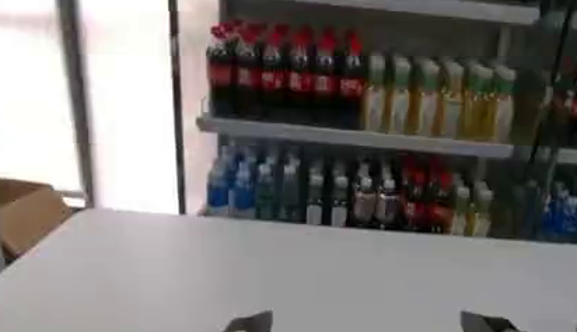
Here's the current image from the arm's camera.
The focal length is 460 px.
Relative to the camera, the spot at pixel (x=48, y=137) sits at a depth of 215.7 cm.
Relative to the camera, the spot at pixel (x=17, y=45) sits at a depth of 204.8 cm.
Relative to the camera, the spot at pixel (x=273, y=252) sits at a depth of 50.1 cm.
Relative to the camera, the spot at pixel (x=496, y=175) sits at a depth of 137.4 cm.
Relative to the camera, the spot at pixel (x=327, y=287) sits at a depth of 43.8 cm.
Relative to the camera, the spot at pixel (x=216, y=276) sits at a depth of 45.2 cm.
